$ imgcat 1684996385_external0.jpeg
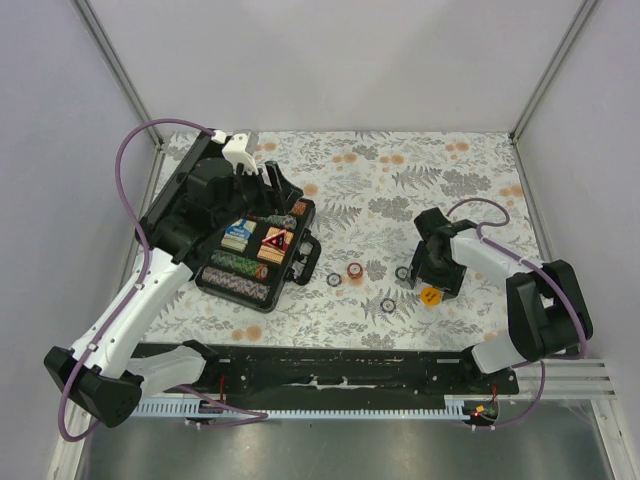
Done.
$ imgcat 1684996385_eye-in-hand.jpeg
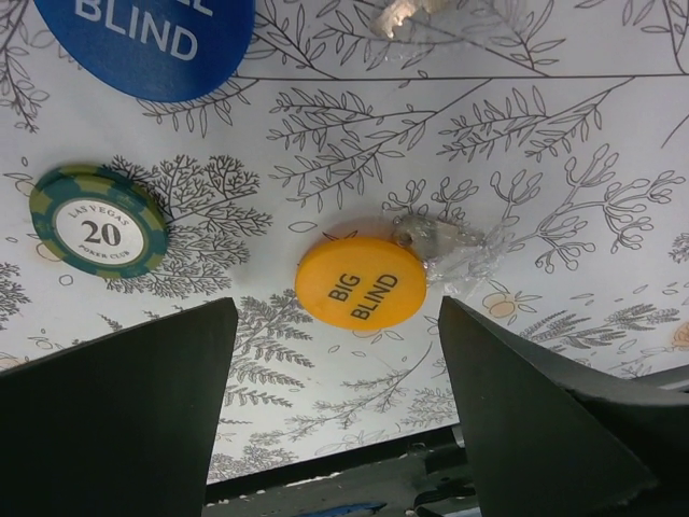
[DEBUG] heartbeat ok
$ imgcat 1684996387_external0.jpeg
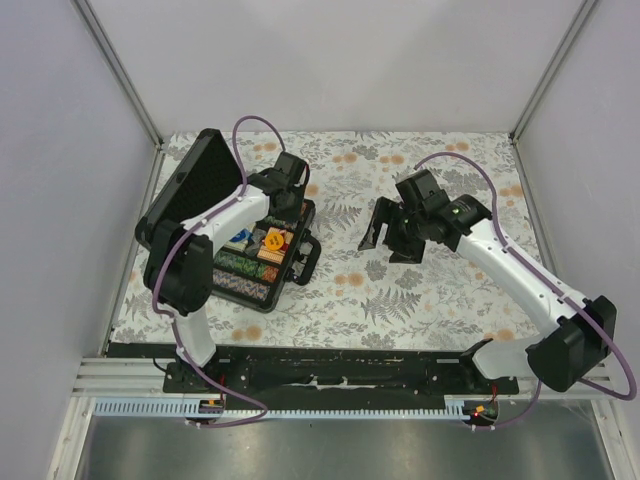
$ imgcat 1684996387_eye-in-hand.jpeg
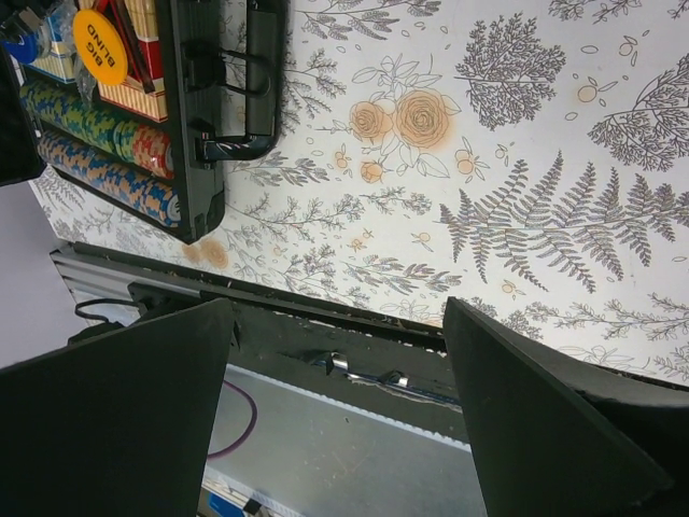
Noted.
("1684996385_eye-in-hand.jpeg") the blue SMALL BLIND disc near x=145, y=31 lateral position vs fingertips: 0.04 m to the left
